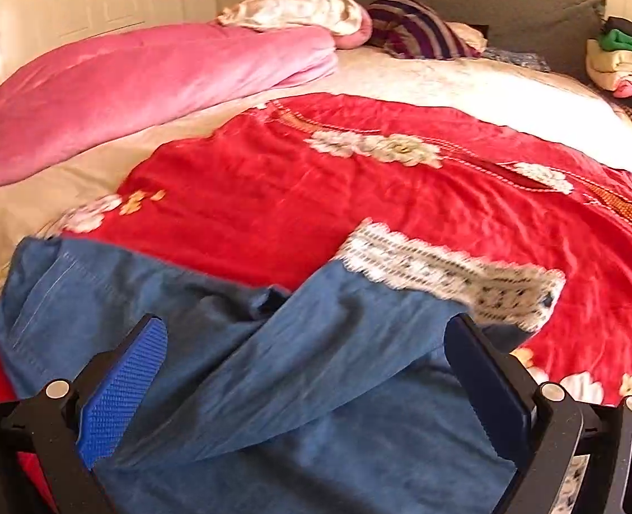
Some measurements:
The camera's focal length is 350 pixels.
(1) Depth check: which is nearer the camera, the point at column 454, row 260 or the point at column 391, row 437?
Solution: the point at column 391, row 437
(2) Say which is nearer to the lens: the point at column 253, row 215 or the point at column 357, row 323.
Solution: The nearer one is the point at column 357, row 323.
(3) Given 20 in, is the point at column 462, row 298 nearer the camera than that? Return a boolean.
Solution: True
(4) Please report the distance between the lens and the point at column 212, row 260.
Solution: That's 12.5 in.
